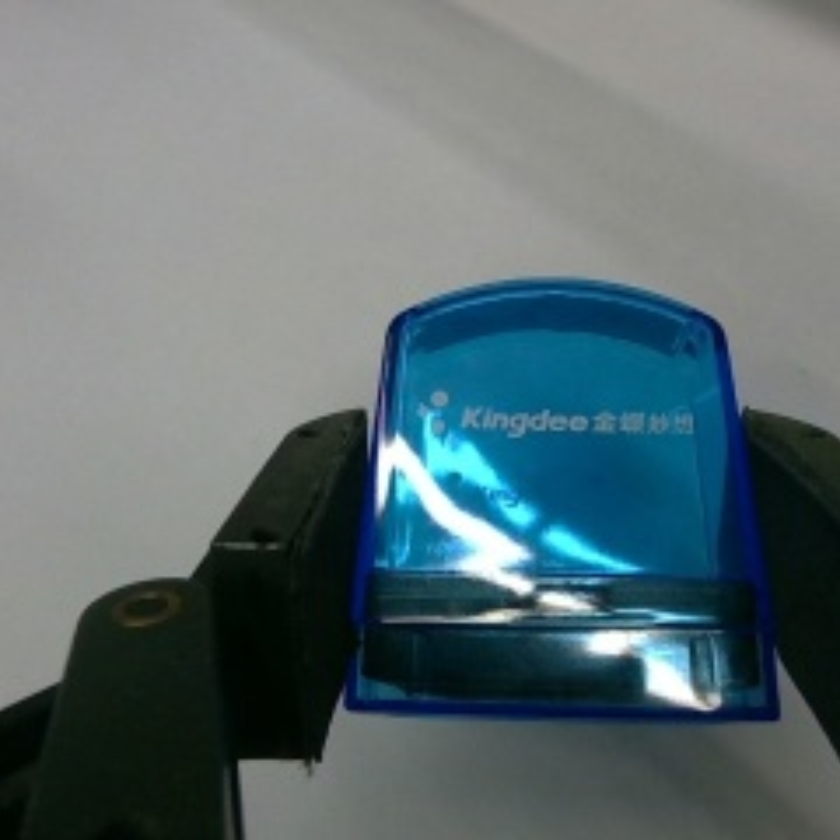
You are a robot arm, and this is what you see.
Quick one: is the blue translucent box located at column 565, row 589 under 60 mm wide?
1. Yes
2. No
1
Checking: how far is the blue translucent box located at column 565, row 589 from my camera right now?
1. 139 mm
2. 81 mm
2
